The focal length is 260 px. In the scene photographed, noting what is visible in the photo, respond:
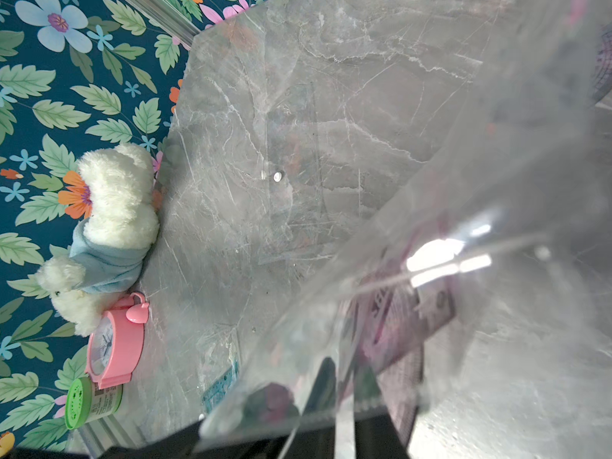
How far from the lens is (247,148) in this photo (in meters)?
0.407

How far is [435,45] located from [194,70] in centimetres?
50.3

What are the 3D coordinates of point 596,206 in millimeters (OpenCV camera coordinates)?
(202, -15, 154)

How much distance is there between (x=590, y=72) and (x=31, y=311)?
2.704 ft

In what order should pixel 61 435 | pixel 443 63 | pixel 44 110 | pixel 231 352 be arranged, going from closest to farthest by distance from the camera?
pixel 443 63, pixel 231 352, pixel 44 110, pixel 61 435

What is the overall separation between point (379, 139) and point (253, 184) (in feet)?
0.636

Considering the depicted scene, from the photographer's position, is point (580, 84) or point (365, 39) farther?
point (365, 39)

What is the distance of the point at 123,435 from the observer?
1.539 feet

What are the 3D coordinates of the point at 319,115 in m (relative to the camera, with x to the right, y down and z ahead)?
(0.019, -0.138, 0.328)

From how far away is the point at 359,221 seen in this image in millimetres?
267

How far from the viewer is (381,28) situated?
293 mm

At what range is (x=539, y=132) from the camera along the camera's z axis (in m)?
0.181

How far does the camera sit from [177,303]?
447 millimetres

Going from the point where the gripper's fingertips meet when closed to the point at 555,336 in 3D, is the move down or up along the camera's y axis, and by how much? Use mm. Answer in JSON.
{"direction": "down", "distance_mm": 21}

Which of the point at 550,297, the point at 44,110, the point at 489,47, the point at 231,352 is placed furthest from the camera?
the point at 44,110

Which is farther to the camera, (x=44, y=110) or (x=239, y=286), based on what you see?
(x=44, y=110)

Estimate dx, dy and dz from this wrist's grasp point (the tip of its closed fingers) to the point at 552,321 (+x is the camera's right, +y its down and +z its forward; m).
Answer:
(0.159, 0.012, 0.065)

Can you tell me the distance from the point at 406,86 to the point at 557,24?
0.126 meters

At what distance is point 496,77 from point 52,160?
2.266ft

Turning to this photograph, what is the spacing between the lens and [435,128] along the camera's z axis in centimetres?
23.3

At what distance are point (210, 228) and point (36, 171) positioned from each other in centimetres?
33.5

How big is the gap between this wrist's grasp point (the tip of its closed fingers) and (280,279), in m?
0.228

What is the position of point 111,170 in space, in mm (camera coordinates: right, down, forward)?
(-268, -78, 394)

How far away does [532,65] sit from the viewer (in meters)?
0.191

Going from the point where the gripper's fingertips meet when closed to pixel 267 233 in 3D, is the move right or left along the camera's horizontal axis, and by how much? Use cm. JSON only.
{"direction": "left", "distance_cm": 6.1}

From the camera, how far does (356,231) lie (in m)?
0.267

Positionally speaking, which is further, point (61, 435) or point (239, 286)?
point (61, 435)
